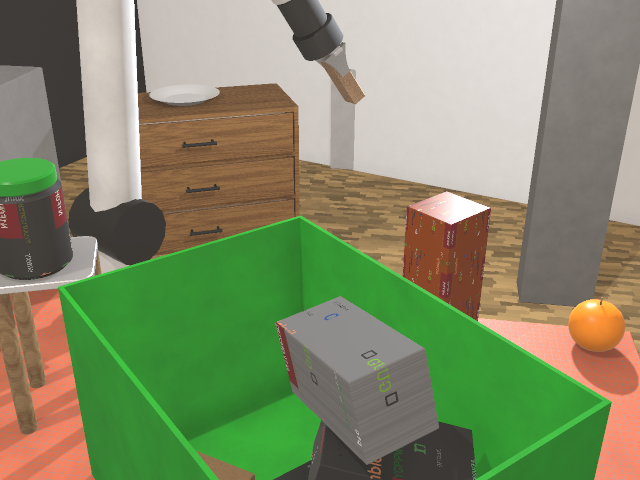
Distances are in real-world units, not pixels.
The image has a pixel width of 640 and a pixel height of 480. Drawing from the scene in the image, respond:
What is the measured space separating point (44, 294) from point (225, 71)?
3257 millimetres

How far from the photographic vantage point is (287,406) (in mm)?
832

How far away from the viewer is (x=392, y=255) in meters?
3.094

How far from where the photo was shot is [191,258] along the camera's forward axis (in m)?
0.712

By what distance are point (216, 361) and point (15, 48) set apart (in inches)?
130.48

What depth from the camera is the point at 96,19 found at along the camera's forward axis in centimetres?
83.3

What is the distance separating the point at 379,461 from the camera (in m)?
0.553

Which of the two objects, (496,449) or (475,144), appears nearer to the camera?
(496,449)

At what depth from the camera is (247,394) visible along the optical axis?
32.48 inches

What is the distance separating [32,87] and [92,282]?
1.922 m

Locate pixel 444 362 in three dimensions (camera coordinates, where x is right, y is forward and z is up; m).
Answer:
(0.109, 0.638, -0.107)

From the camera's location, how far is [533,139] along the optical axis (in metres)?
3.442

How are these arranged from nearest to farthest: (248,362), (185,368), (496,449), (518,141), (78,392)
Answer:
1. (496,449)
2. (78,392)
3. (185,368)
4. (248,362)
5. (518,141)

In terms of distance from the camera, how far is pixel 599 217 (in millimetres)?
2555

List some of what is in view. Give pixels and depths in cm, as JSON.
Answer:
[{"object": "box", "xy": [345, 84], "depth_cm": 124.5}]

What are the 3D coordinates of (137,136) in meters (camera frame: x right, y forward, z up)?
(-0.229, 0.914, 0.130)

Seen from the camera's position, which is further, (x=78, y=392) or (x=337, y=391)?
(x=78, y=392)

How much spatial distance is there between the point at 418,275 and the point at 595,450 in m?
0.394
